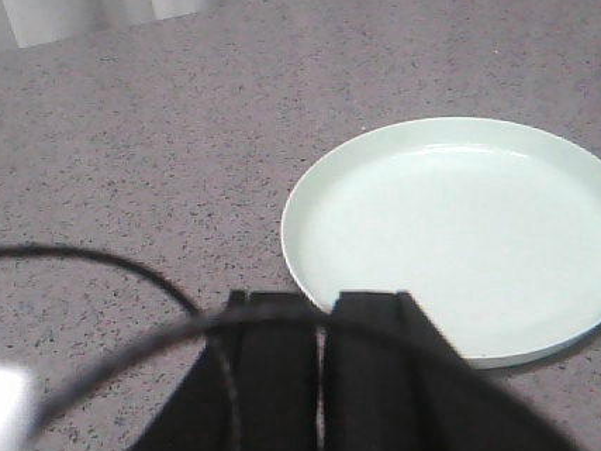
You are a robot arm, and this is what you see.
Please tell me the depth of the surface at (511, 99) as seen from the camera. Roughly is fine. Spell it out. Eighteen inches
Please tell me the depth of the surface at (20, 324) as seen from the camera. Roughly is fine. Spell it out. Fourteen inches
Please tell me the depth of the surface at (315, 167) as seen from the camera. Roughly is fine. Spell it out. Sixteen inches
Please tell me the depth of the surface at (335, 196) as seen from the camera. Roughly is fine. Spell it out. Sixteen inches
